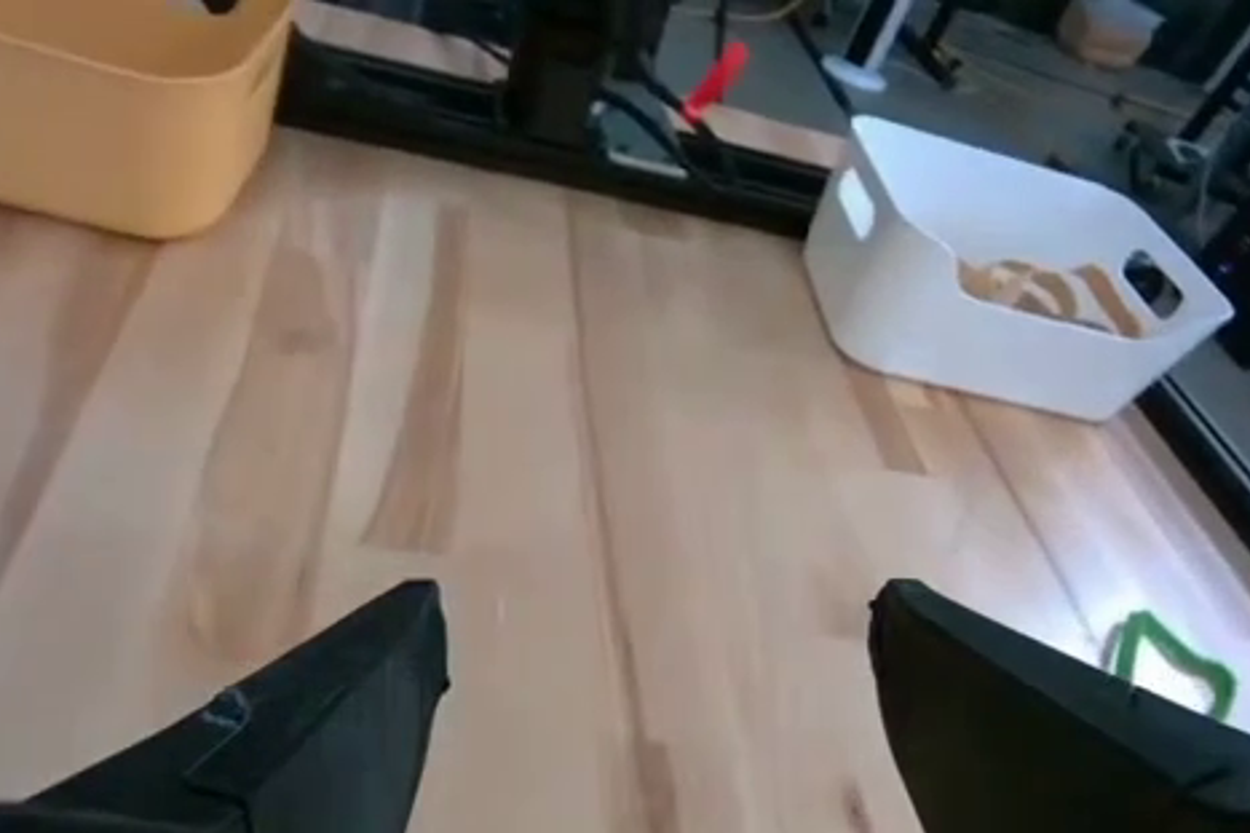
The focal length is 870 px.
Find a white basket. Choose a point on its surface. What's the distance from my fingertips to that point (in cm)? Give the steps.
Where the fingertips would meet: at (672, 626), depth ≈ 10.9 cm
White basket: at (930, 202), depth ≈ 52.3 cm
Forward = object depth - fingertip depth = 52.3 - 10.9 = 41.4 cm
Right of the fingertips ≈ 19.6 cm
Down from the fingertips ≈ -18.5 cm
Total distance = √(forward² + right² + down²) = √(41.4² + 19.6² + (-18.5)²) = 49.4 cm
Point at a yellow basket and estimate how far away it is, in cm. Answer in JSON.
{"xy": [73, 108], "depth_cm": 32.0}
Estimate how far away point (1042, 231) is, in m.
0.54
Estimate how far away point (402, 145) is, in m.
0.48
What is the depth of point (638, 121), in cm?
52.5
